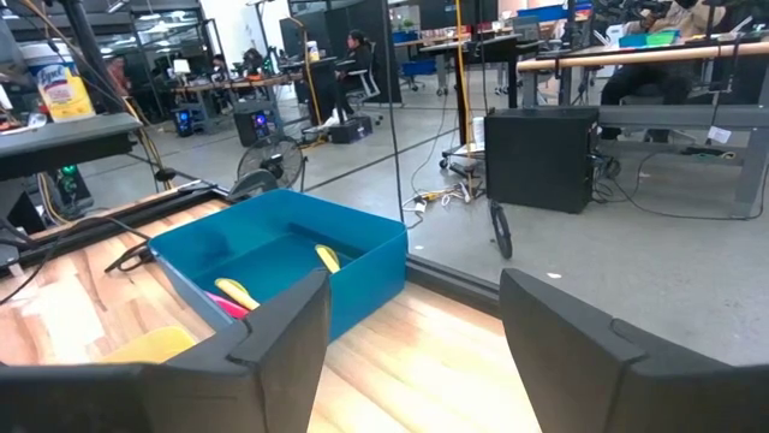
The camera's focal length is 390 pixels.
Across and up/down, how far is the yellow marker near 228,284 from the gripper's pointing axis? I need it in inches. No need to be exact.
It's 7 in to the left and 6 in down in the gripper's frame.

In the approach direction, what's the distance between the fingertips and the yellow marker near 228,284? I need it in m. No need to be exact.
It's 0.28 m.

